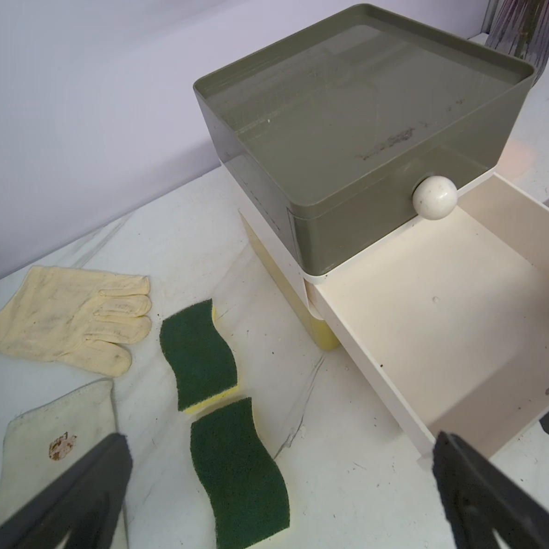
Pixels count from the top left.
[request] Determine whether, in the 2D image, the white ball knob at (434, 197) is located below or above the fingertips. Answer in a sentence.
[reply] In the 2D image, the white ball knob at (434, 197) is above the fingertips.
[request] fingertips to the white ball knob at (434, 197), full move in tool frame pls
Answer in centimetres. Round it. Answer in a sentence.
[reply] In the end effector's own frame, reaching the white ball knob at (434, 197) takes a move of 10 centimetres to the right, 3 centimetres up and 15 centimetres forward.
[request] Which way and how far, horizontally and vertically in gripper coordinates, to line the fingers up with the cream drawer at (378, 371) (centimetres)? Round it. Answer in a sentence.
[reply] The alignment correction needed for the cream drawer at (378, 371) in the end effector's frame is 6 centimetres to the right and 6 centimetres down.
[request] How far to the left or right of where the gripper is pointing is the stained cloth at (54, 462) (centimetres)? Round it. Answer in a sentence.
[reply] Centering the tool tip on the stained cloth at (54, 462) calls for a sideways translation of 25 centimetres to the left.
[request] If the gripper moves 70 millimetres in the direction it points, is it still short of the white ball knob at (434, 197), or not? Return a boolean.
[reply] True
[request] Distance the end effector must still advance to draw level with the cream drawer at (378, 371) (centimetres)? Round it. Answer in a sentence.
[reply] The forward distance from the fingertips along the gripper's axis to the cream drawer at (378, 371) is 10 centimetres.
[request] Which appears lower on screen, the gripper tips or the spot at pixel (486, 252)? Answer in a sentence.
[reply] The gripper tips are lower in the picture.
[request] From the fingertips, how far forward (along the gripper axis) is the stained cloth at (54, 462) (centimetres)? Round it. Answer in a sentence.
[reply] Along where the gripper points, the separation between its tips and the stained cloth at (54, 462) is 15 centimetres.
